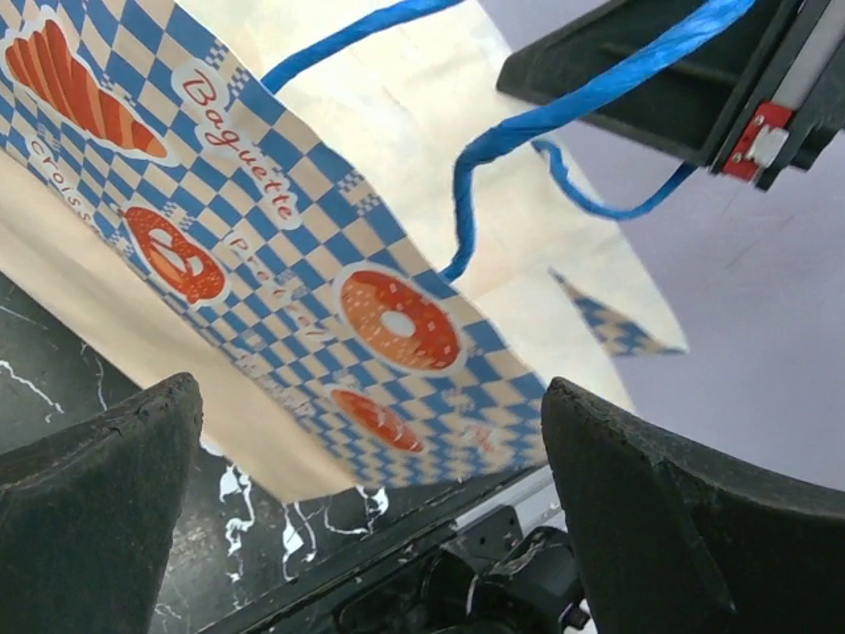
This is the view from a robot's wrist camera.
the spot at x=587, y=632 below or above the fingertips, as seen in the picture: below
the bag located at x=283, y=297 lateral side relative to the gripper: left
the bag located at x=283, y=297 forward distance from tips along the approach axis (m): 0.065
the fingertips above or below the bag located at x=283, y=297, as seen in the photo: below
